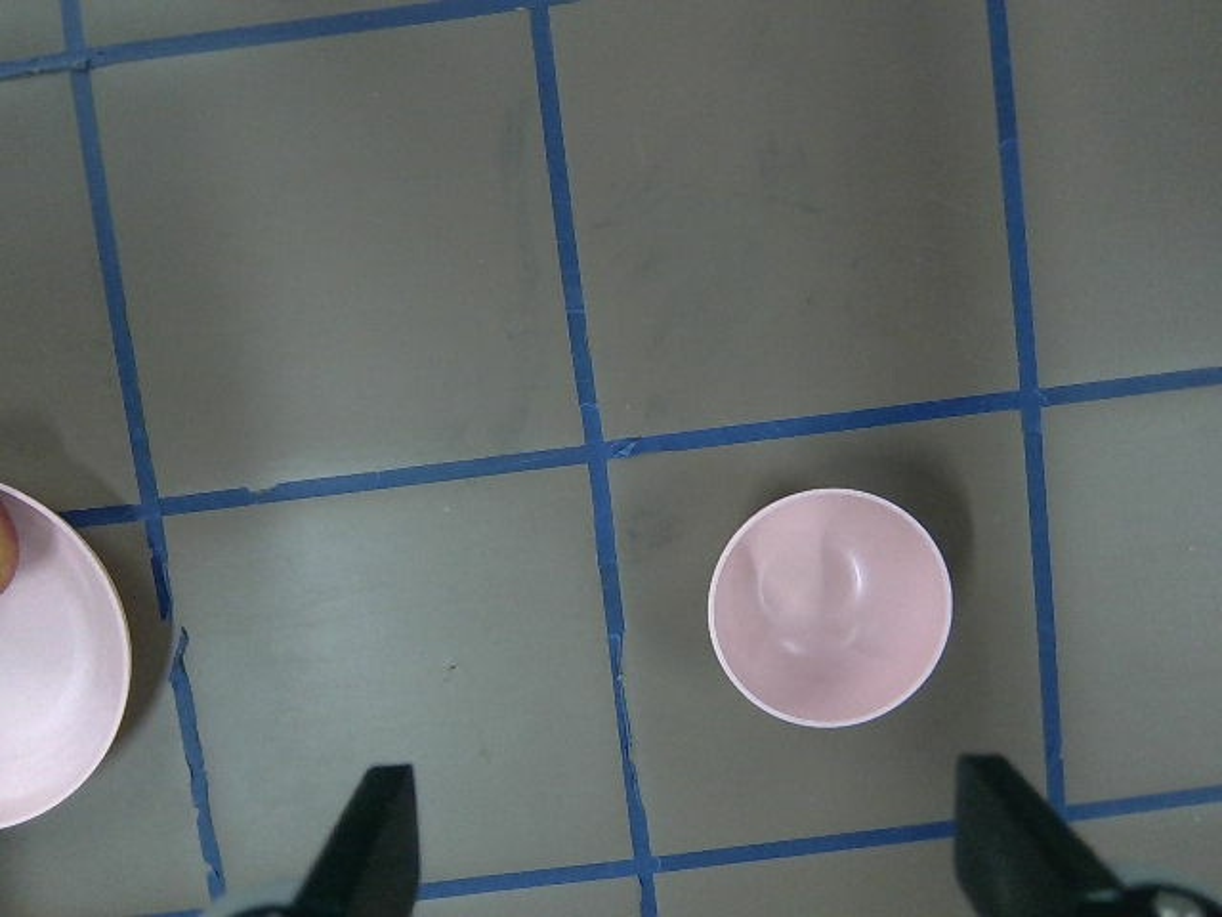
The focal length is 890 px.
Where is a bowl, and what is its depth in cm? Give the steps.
Location: (829, 593)
Endpoints: (709, 608), (951, 608)
Size in pixels = 951 - 709 = 242 px
Real size ≈ 12.1 cm
Distance = focal length · real size / size in pixels = 890 · 12.1 / 242 = 44.5 cm
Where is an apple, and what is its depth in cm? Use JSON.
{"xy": [10, 553], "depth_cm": 46.0}
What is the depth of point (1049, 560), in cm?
48.9
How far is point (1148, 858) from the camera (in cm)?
50.7
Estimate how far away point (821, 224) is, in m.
0.468
